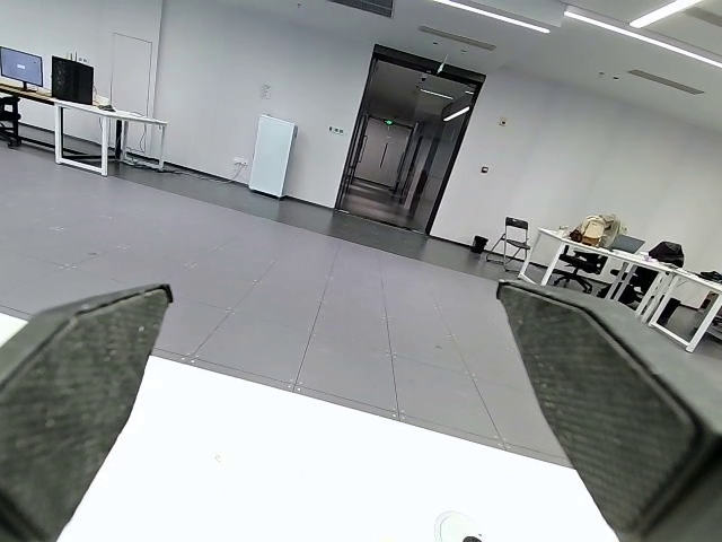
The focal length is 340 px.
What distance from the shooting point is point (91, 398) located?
0.071 metres

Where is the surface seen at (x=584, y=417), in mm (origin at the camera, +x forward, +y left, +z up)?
(68, -46, -27)

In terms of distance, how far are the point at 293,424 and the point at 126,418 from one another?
319 millimetres

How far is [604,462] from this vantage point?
6.4cm

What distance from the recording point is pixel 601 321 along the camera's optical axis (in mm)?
65

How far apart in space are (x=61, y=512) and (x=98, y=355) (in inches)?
1.18

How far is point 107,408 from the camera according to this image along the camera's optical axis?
3.00 inches

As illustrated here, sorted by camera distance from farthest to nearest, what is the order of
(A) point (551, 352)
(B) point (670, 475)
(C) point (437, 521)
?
(C) point (437, 521) → (A) point (551, 352) → (B) point (670, 475)

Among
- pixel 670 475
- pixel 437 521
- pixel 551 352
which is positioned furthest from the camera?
pixel 437 521

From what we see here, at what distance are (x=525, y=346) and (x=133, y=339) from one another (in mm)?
97

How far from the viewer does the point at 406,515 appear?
320 mm

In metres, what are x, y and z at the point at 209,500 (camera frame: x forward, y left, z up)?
(0.289, 0.121, -0.186)

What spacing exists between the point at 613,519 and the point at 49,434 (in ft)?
0.340

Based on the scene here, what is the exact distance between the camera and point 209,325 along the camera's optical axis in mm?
1634

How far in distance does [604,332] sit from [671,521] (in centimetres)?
3.0

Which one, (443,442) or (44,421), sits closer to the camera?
(44,421)

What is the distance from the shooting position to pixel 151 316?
3.60 inches

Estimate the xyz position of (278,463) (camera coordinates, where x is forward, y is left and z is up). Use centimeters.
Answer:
(33.4, 7.2, -17.9)

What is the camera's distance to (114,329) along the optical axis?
0.076 metres

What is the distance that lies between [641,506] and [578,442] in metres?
0.014

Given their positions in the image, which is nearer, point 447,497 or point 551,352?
point 551,352

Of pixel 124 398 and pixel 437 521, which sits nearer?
pixel 124 398

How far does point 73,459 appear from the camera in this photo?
0.067 m
